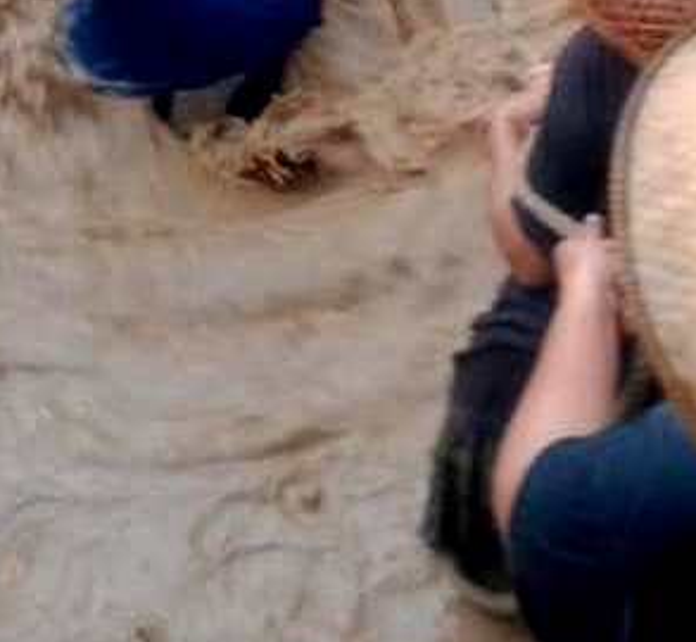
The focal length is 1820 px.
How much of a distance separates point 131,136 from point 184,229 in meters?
0.35

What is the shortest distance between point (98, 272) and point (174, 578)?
31.2 inches

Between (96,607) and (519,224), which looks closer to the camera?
(519,224)

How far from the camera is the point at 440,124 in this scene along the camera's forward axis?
379 centimetres

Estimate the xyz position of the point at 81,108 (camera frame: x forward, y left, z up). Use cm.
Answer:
(385, 57, 45)

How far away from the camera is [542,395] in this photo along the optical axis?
1912 millimetres

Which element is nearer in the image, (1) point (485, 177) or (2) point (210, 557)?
(2) point (210, 557)

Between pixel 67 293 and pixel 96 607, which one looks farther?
pixel 67 293

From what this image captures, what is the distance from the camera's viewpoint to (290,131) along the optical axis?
153 inches

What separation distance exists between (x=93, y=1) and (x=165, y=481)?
1222 millimetres

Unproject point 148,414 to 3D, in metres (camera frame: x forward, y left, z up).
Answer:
(3.22, 0.35, -0.16)

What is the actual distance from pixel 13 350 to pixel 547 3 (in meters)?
1.65

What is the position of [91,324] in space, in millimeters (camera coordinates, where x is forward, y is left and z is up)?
(3406, 478, -6)

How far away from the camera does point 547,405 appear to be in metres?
1.90

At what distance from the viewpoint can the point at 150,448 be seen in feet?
10.4

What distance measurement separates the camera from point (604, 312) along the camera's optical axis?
1916mm

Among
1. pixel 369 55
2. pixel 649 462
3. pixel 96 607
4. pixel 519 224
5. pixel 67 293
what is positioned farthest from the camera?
pixel 369 55

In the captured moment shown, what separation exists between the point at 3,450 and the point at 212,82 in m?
1.07

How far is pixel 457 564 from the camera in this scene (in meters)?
2.91

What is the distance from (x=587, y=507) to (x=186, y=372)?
1.69 m

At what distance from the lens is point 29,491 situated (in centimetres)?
307

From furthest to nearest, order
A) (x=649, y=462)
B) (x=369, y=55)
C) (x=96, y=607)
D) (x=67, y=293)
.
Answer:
(x=369, y=55) > (x=67, y=293) > (x=96, y=607) > (x=649, y=462)

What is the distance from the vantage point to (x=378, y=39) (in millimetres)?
4306
